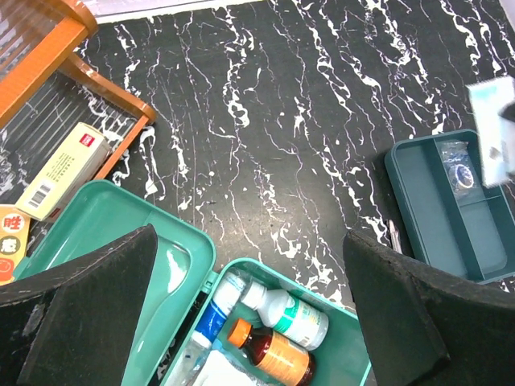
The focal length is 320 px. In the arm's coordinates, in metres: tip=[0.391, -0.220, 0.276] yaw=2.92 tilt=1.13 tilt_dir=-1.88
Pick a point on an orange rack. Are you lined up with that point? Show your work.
Orange rack: at (121, 94)
Where the gripper would land if lowered straight down: (215, 260)
Error right in the picture ≈ -0.124 m
Error up in the picture ≈ 0.194 m
Picture right, in the arm's axes = (cos(yaw), sin(yaw)) = (cos(2.92), sin(2.92)) = (-0.976, 0.220)
Picture up, in the arm's axes = (-sin(yaw), cos(yaw)) = (-0.220, -0.976)
Move = error right × picture right + error up × picture up = -0.124 × (-0.976, 0.220) + 0.194 × (-0.220, -0.976) = (0.078, -0.217) m
Goal = tip + move = (0.391, -0.220) + (0.078, -0.217) = (0.469, -0.437) m
Length of the move = √(0.078² + (-0.217)²) = 0.231 m
Lined up (within 0.02 m)? 0.231 ≥ 0.02, so no
